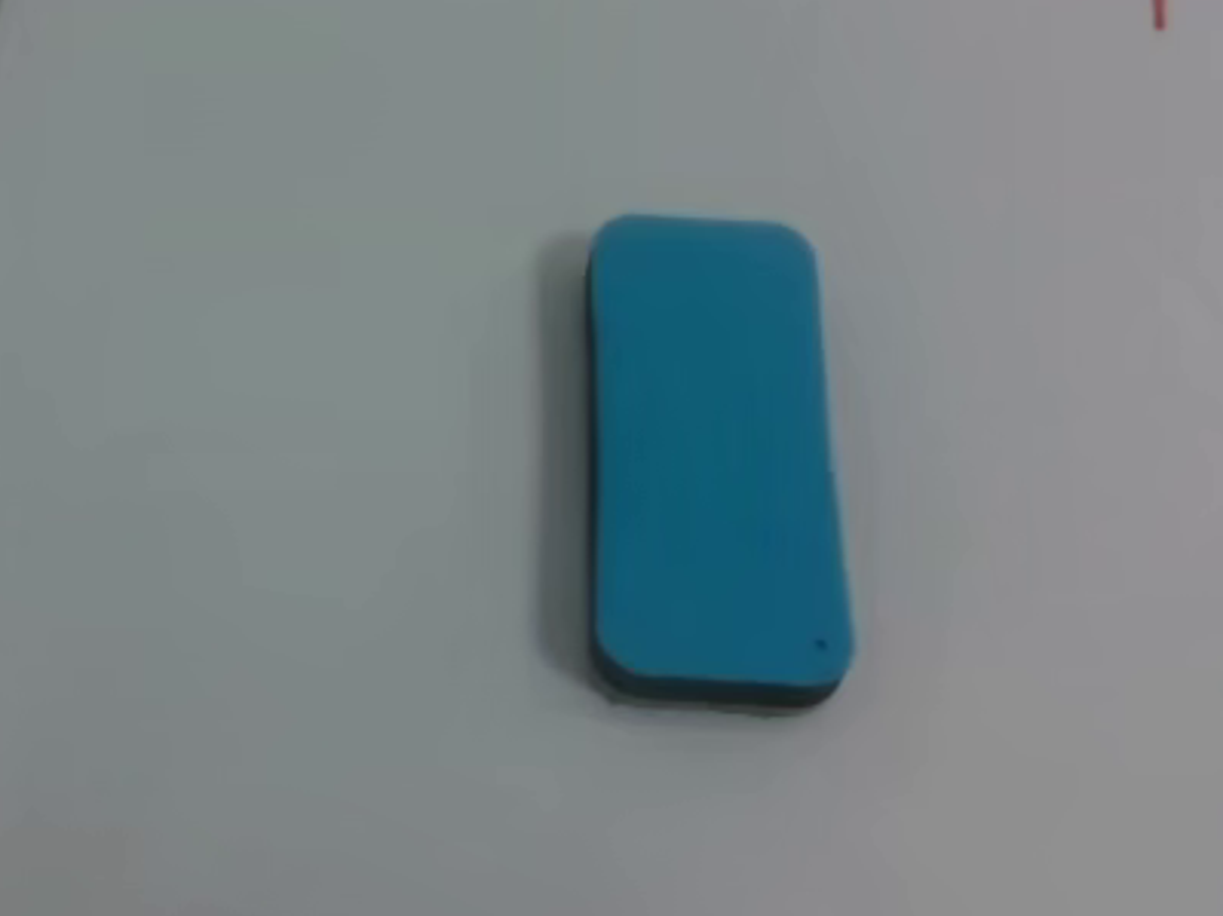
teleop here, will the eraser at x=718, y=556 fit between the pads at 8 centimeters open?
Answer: yes
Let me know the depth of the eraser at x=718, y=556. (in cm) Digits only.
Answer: 35.4
